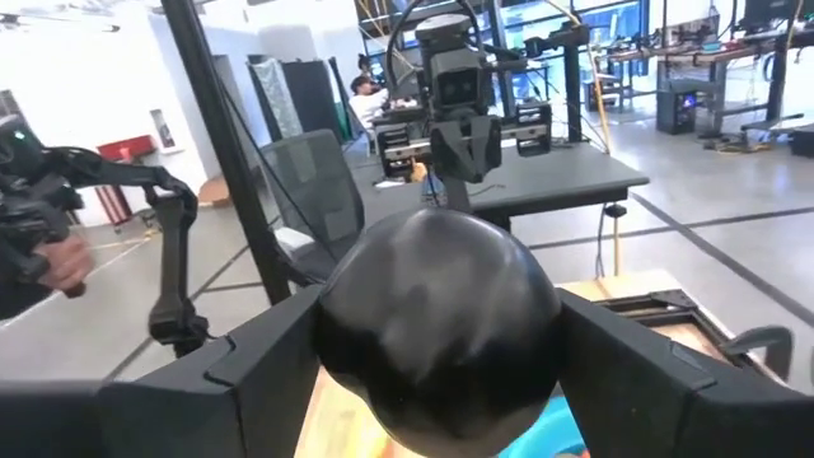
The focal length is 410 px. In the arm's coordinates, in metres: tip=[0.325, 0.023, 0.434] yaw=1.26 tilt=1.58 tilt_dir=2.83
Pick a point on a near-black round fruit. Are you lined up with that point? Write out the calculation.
Near-black round fruit: pixel (438, 317)
Going straight down, the gripper lands at: (443, 301)
Error right in the image ≈ -0.001 m
Error up in the image ≈ -0.028 m
Image right, in the arm's axes = (cos(yaw), sin(yaw)) = (cos(1.26), sin(1.26)) = (0.306, 0.952)
Image up, in the arm's axes = (-sin(yaw), cos(yaw)) = (-0.952, 0.306)
Move = error right × image right + error up × image up = -0.001 × (0.306, 0.952) + (-0.028) × (-0.952, 0.306) = (0.026, -0.010) m
Goal = tip + move = (0.325, 0.023) + (0.026, -0.010) = (0.351, 0.013) m
Length of the move = √(0.026² + (-0.010)²) = 0.028 m
Lined up (within 0.02 m)? 0.028 ≥ 0.02, so no
